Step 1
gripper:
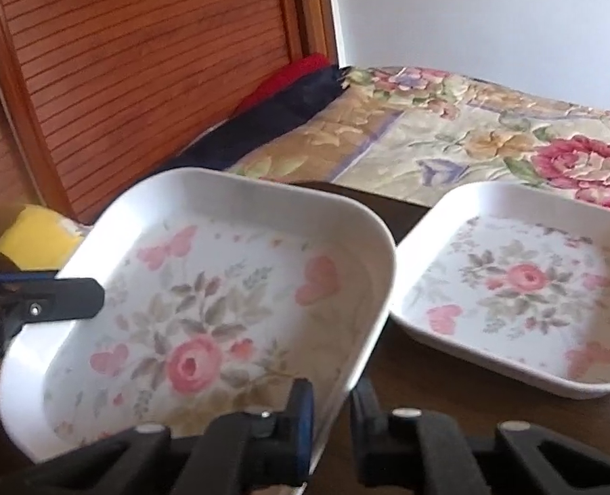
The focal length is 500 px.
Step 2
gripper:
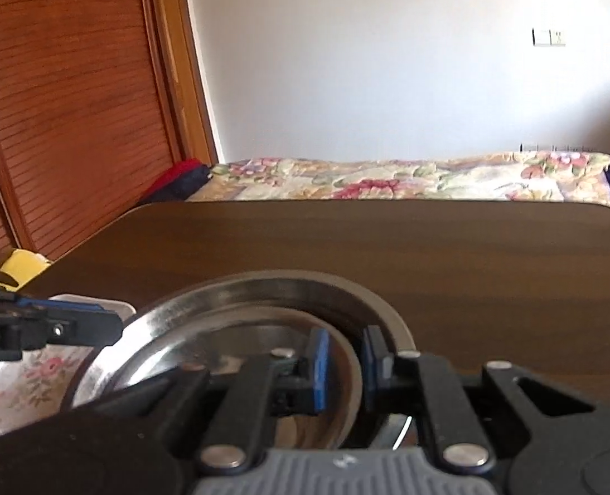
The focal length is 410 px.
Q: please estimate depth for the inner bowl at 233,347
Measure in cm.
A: approximately 18.6 cm
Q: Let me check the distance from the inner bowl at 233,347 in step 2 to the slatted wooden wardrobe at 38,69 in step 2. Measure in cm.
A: approximately 107.9 cm
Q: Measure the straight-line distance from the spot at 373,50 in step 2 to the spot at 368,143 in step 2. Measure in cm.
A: approximately 50.1 cm
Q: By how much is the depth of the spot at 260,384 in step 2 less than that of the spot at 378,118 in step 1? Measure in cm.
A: 93.3 cm
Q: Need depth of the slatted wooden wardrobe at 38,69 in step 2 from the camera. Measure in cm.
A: approximately 85.1 cm
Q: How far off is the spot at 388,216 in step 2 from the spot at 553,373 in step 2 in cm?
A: approximately 24.9 cm
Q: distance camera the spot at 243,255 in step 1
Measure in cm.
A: approximately 19.4 cm
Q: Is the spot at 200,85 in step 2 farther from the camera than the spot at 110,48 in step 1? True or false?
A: true
